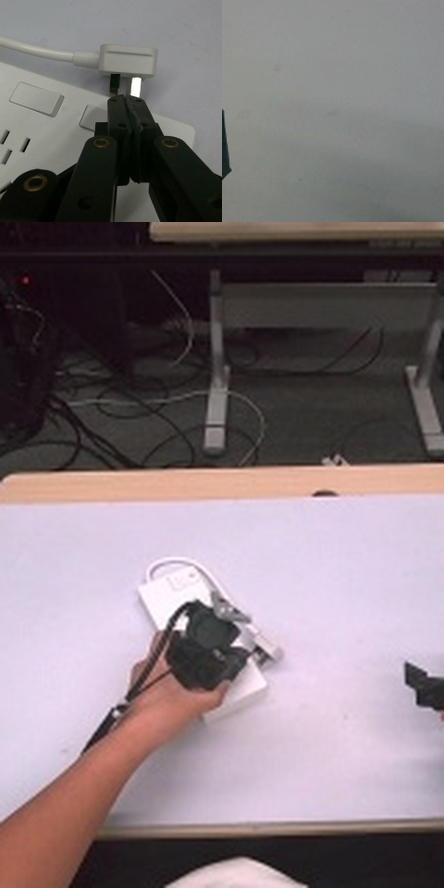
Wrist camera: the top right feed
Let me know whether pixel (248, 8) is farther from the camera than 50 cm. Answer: nope
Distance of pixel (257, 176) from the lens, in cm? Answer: Roughly 15 cm.
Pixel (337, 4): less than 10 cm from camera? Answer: nope
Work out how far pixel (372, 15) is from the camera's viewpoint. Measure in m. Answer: It's 0.22 m away.
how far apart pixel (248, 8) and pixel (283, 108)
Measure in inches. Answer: Close to 5 in.
